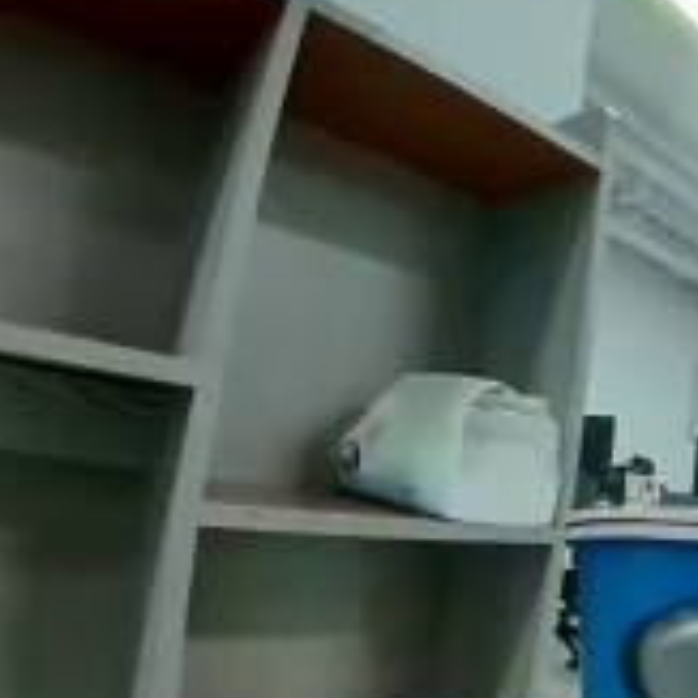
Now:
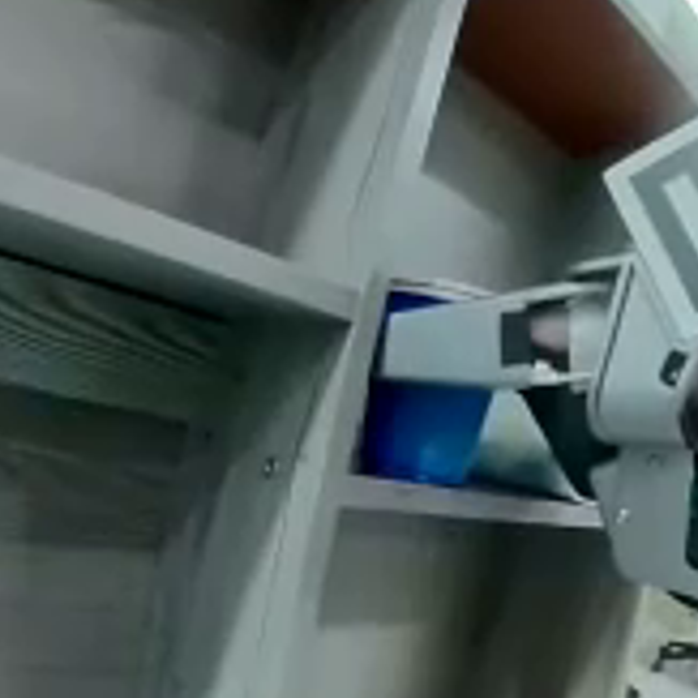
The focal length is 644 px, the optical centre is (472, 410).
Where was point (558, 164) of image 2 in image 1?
[474, 213]
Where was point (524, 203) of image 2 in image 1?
[444, 254]
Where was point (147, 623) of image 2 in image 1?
[116, 628]
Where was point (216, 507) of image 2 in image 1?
[146, 532]
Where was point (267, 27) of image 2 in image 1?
[178, 147]
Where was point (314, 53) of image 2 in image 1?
[208, 167]
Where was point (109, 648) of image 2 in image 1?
[86, 648]
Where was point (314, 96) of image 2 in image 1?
[203, 205]
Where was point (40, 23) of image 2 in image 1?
out of view
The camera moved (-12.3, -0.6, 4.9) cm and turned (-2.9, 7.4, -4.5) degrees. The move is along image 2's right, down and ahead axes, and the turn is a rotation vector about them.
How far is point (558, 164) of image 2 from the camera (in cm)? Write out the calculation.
Match in image 1: (474, 213)
Lens distortion: too large to triangulate
Depth by eye ~ 49.3 cm
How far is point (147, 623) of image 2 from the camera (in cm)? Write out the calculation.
Match in image 1: (116, 628)
Lens distortion: too large to triangulate
Depth by eye ~ 30.2 cm
